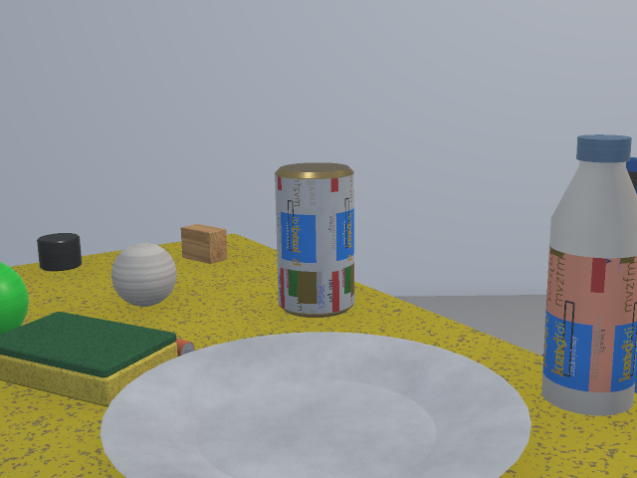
(1) The block at pixel 204,243 to the can at pixel 315,238, how far?
Solution: ~22.5 cm.
(2) Give me the range from the camera to the ball at pixel 143,274.
Solution: ~66.0 cm.
(3) Please compare the cylinder at pixel 59,252 and the can at pixel 315,238 and say which is nearer to the camera.
Solution: The can.
(4) Estimate the distance between the camera and the block at pixel 204,243.
Solution: ~82.6 cm.
(5) Estimate depth: the surface at 103,254.
Solution: ~87.4 cm.
(6) The surface at 78,330 vs the surface at 554,340, which is nearer the lens?
Solution: The surface at 554,340.
(7) What is the range offset of the surface at 291,254 behind the surface at 199,385?
Solution: ~14.6 cm.
